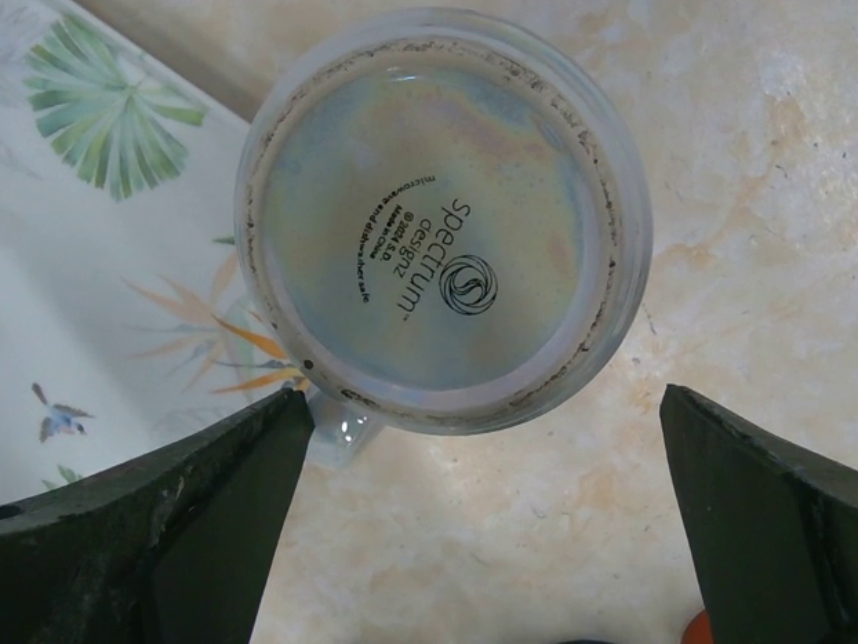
Along where the gripper points, the separation between its tips and the leaf-print tray at (95, 346) is 8.0 centimeters.
Horizontally, the leaf-print tray at (95, 346) is offset from the gripper to the left.
Measured at the fingertips, my distance to the mug at (444, 230) is 5.0 centimeters.
